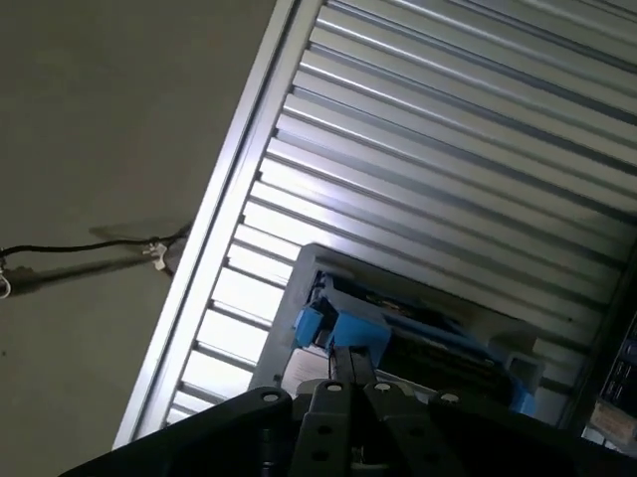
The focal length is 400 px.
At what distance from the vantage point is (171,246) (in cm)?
108.4

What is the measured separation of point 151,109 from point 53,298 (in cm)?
62.9

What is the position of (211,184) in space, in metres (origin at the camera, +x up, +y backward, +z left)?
(0.051, -0.338, 0.091)

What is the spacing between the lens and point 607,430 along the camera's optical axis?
30.2 centimetres

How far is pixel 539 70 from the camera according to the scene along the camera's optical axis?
33.0 centimetres

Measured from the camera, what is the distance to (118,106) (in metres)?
1.116

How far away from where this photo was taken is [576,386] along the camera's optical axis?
337 mm

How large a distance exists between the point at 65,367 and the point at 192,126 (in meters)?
0.807

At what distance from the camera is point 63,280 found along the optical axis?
1152 millimetres

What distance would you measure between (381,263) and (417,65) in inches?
6.77

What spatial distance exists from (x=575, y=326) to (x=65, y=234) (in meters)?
1.253

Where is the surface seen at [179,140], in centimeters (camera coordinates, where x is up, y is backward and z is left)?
(29.4, -111.2, 39.1)

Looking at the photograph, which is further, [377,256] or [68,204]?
[68,204]

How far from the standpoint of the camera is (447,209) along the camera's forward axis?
33.5 centimetres

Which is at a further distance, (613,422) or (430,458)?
(613,422)

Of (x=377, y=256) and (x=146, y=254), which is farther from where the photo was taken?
(x=146, y=254)

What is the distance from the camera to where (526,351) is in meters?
0.334

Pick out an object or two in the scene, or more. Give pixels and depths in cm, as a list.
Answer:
- disk [328, 326]: 18.8 cm
